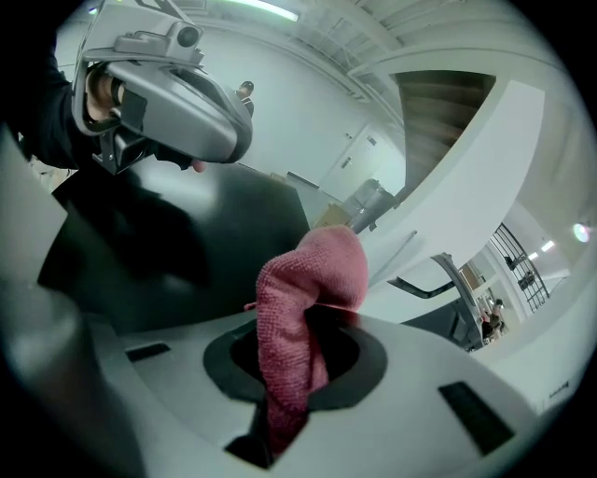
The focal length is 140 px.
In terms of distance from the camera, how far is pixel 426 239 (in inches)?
37.13

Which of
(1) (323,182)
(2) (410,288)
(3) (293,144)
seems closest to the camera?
(2) (410,288)

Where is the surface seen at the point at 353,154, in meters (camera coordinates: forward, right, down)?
(3.047, 1.425, -2.057)

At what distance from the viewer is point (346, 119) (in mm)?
2434

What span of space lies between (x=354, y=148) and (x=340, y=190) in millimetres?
1189

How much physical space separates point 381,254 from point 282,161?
2.96 meters

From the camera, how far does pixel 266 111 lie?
2.20 m

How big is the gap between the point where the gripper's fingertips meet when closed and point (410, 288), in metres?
1.12

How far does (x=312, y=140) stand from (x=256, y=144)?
1.23 metres

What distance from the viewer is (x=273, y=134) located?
257.0 cm

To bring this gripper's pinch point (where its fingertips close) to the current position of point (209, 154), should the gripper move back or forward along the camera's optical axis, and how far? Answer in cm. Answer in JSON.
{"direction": "back", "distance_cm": 4.2}

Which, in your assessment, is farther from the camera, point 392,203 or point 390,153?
point 390,153

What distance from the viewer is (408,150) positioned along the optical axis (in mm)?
1737

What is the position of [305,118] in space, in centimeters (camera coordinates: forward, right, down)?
(238.8, 20.9, -246.6)

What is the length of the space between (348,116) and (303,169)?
160.1 cm

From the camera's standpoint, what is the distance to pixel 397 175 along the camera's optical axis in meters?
3.46

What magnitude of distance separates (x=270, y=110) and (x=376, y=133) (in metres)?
2.47

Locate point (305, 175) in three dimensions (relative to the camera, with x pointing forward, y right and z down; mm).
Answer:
(3375, 254, -1556)

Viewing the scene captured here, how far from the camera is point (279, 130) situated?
8.253 ft

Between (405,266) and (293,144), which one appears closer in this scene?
(405,266)

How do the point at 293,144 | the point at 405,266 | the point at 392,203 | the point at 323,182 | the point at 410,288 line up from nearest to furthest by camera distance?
the point at 410,288 → the point at 405,266 → the point at 392,203 → the point at 293,144 → the point at 323,182

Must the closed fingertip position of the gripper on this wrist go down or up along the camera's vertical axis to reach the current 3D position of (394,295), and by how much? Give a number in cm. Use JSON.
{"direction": "down", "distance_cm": 38.4}

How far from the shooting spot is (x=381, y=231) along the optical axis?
881 mm

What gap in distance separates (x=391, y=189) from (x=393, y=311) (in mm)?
4223

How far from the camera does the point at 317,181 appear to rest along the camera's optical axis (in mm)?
3520

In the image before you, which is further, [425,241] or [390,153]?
[390,153]

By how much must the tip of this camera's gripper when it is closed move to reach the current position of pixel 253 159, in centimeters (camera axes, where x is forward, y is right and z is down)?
(279.3, -95.2, -184.2)
